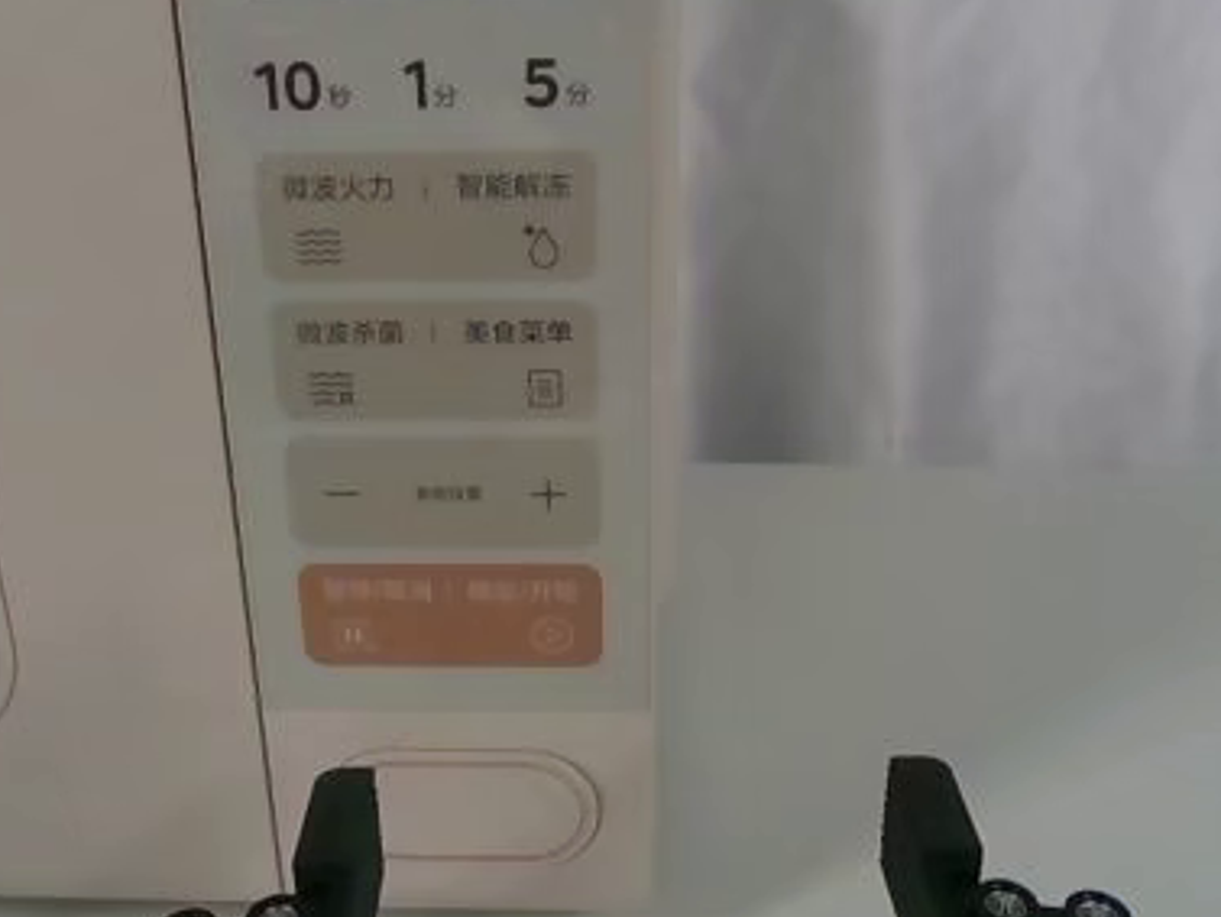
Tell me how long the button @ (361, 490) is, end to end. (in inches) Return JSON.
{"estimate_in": 2.3}
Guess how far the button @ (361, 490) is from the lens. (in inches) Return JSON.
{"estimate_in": 9.3}
